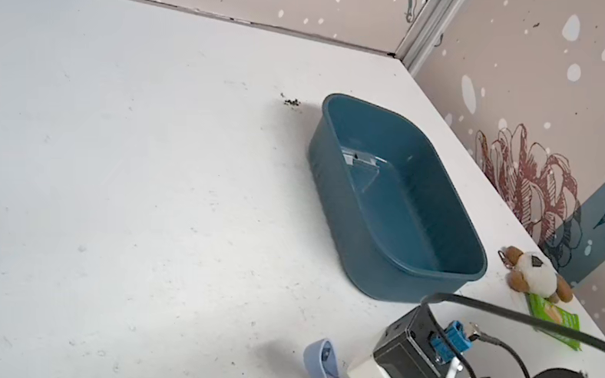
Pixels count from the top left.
The point at [96, 344]: less than 26 cm from camera?
Nope

What is the distance between the camera and the point at [525, 341]? Round it.
58 cm

Taking depth into account, what's the distance between the point at [76, 144] and the point at [525, 341]? Round it.
51 cm

Measure the point at [96, 344] to the point at [192, 323], straight line. Round it.
7 cm

The point at [26, 296] is how far from the point at [137, 369]? Round it.
8 cm

When you look at this picture and think about how far things are from the camera, which would you say is nearer, the point at [484, 134] or the point at [192, 323]?
The point at [192, 323]

Depth reading at the point at [76, 144]? Round it.
48 cm

